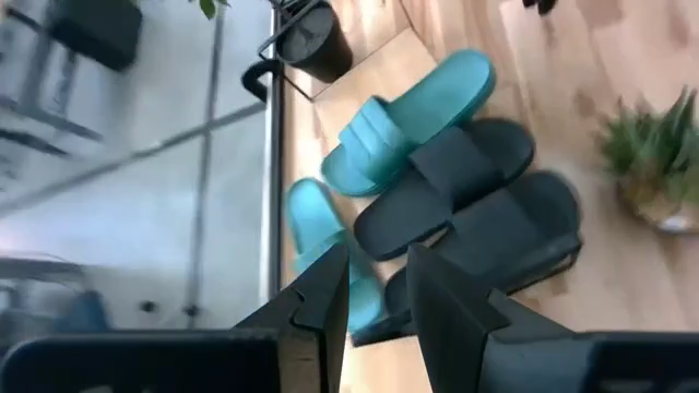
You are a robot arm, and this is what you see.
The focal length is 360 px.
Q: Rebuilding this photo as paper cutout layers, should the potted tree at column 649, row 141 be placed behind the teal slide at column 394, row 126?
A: No
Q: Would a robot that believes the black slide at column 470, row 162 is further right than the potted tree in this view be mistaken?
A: Yes
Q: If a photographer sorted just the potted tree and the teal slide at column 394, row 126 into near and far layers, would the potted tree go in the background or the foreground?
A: The foreground
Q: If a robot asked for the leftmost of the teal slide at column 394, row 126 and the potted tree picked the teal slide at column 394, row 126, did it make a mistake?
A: No
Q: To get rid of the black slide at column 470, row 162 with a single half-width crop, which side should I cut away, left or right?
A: Right
